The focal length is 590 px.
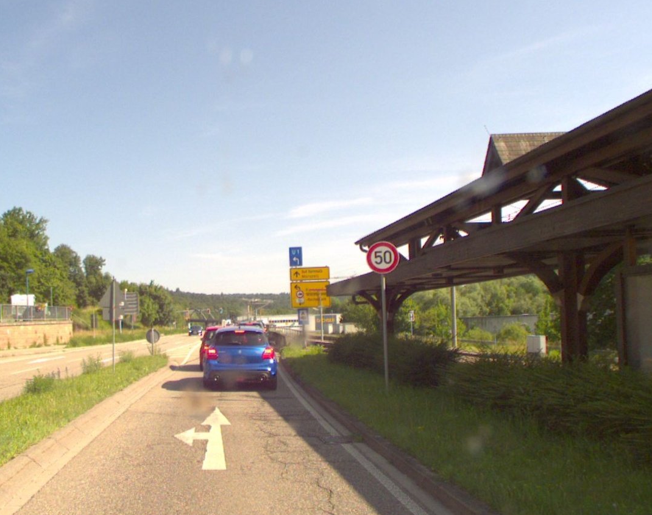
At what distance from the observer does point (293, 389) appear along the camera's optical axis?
13.3m

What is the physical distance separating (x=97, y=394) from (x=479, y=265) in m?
8.85

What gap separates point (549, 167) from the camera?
12221mm

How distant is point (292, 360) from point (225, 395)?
752cm

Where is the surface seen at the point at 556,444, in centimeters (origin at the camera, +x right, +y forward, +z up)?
(236, 693, -201)

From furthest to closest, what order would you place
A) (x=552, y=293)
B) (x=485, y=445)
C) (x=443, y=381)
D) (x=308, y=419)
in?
(x=552, y=293) → (x=443, y=381) → (x=308, y=419) → (x=485, y=445)

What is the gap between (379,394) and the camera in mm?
10883

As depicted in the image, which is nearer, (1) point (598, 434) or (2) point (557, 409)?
(1) point (598, 434)

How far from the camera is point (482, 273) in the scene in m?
17.2

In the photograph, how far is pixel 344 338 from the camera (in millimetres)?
19212

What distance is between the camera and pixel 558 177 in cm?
1266

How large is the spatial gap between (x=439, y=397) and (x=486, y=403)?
1824mm

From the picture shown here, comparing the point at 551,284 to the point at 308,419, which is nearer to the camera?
the point at 308,419

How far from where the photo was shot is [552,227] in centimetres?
931

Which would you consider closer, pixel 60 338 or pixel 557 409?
pixel 557 409

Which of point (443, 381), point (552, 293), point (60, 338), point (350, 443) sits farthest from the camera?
point (60, 338)

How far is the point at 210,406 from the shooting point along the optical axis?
10.4m

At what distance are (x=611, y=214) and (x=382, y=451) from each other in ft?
13.0

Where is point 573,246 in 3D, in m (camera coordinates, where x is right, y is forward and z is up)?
(4.21, 12.07, 0.11)

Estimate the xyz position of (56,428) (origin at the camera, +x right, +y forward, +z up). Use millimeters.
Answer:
(-3464, 6917, -2158)

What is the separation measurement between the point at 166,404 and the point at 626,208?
24.5 ft

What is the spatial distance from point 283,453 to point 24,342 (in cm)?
3155

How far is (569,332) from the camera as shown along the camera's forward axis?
12086 millimetres
